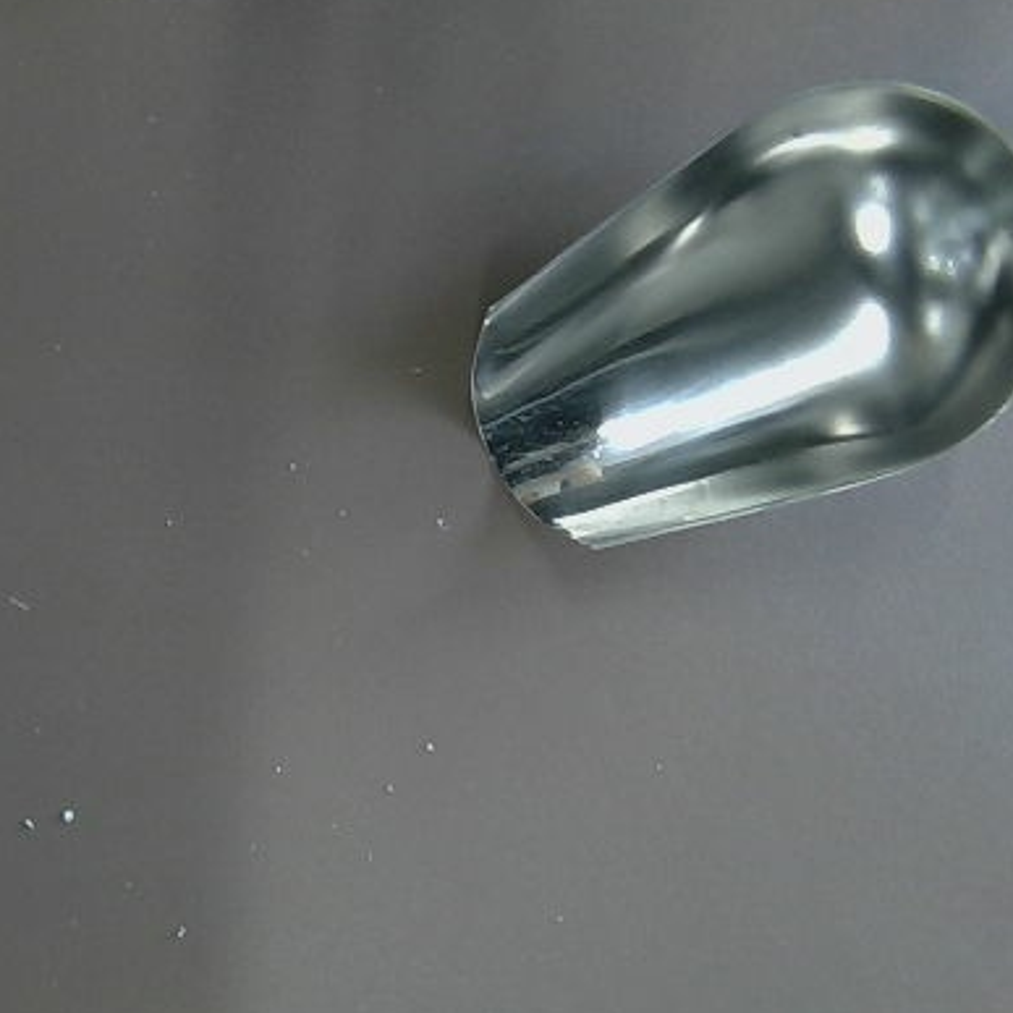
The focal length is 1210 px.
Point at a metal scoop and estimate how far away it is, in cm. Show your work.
Position in the image: (812, 310)
Edge pixels: (798, 97), (977, 429)
Size in the image = √((977 − 798)² + (429 − 97)²) = 377 px
Real size ≈ 9.8 cm
Distance = focal length × real size / size in the image = 1210 × 9.8 / 377 = 31.5 cm
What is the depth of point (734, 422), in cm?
32.2
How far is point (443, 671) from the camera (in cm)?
34.3
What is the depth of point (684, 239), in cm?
31.5
